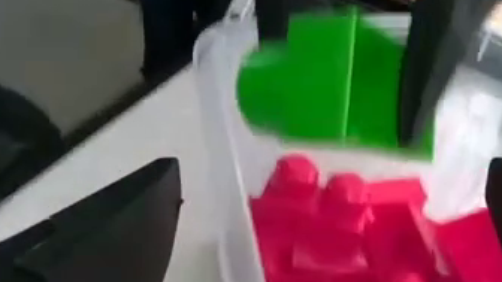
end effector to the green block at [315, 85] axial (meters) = 0.020
